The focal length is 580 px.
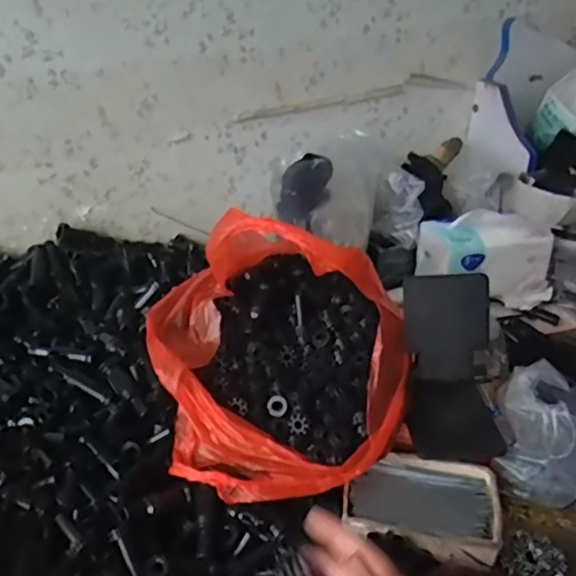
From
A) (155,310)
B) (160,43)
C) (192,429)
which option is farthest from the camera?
(160,43)

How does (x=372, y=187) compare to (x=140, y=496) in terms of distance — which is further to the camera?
(x=372, y=187)

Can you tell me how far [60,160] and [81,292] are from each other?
15.9 centimetres

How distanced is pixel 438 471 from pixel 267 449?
0.17 meters

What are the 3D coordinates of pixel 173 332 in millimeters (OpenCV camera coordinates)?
(-111, 43, 558)

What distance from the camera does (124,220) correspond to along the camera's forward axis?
75.0 cm

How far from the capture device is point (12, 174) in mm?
670

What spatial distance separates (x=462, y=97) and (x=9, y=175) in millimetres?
644

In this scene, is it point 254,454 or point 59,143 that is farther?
point 59,143

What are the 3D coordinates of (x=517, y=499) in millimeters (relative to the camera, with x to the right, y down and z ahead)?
(208, 192, 523)

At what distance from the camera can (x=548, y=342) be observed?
70.7 cm

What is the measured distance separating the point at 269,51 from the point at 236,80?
0.173 feet

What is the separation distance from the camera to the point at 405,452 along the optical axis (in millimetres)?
540

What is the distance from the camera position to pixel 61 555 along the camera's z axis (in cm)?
42.2

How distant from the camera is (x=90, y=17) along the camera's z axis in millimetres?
627

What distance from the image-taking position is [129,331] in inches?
22.72

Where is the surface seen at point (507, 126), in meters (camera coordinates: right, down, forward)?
(0.311, -0.229, 0.844)

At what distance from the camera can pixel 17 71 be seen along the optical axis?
623mm

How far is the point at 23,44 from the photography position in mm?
614

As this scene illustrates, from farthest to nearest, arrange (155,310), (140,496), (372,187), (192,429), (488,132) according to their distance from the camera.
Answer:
(488,132) → (372,187) → (155,310) → (192,429) → (140,496)

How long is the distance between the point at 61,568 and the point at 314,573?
0.610ft

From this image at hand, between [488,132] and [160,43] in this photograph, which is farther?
[488,132]

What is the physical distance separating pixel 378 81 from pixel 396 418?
491 mm
